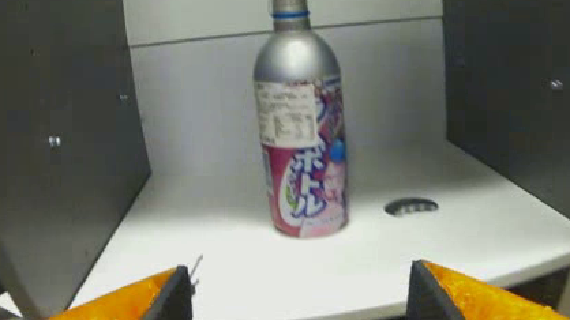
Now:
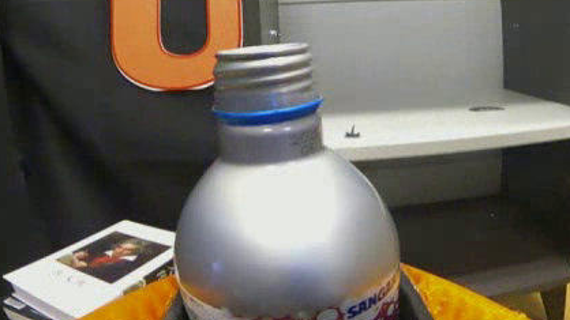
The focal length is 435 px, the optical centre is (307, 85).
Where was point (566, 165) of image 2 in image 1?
hidden
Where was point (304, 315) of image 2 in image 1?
moved
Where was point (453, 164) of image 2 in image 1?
hidden
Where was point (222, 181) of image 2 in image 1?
moved
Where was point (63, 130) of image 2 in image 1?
out of view
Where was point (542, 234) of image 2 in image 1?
out of view
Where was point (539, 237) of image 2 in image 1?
out of view
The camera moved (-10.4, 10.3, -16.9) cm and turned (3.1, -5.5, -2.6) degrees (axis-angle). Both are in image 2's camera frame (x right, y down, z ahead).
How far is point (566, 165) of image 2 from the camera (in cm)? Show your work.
Same point in image 1: hidden, so can't triangulate
Estimated depth ≈ 45.4 cm
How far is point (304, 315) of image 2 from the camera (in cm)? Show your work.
Same point in image 1: it moved, so can't triangulate
Estimated depth ≈ 8.7 cm
